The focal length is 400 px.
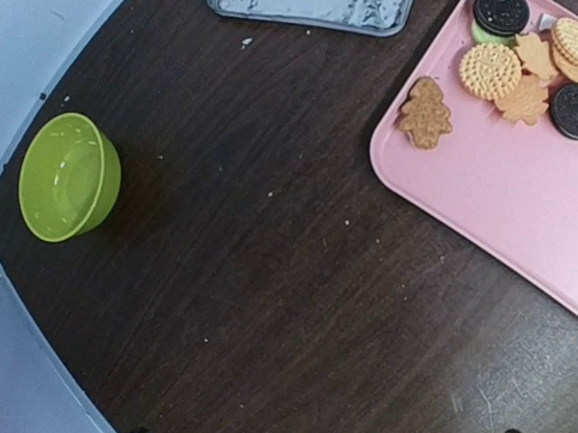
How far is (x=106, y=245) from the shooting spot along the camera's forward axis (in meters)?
0.35

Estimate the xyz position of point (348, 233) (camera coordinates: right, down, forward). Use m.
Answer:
(0.044, 0.012, 0.298)

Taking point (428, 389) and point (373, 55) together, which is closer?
point (428, 389)

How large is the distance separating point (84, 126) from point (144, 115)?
0.190ft

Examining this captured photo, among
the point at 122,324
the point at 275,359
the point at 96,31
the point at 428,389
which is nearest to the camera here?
the point at 428,389

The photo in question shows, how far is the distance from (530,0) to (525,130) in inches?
4.91

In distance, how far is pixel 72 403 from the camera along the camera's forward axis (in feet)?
1.20

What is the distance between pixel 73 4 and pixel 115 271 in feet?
0.98

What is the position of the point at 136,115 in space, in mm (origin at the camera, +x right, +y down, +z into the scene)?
(-146, -97, 361)

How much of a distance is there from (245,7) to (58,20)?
0.22 m

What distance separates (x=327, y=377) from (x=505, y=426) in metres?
0.15

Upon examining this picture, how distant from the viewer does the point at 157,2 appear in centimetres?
37.3

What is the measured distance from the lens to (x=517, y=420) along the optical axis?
247 millimetres

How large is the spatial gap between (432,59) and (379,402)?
0.884ft

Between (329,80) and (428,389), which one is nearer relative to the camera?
(428,389)

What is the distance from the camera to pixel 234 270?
1.043ft

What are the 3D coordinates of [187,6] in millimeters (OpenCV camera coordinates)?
(-104, -211, 362)

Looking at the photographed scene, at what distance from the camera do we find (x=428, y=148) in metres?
0.28

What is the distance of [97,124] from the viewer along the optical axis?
37.4 centimetres

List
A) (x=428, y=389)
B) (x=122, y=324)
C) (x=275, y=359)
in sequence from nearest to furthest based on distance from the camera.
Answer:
1. (x=428, y=389)
2. (x=275, y=359)
3. (x=122, y=324)

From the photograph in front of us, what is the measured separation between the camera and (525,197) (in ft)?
0.86

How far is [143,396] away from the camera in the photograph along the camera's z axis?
33.0 centimetres

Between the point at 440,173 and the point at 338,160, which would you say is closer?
the point at 440,173
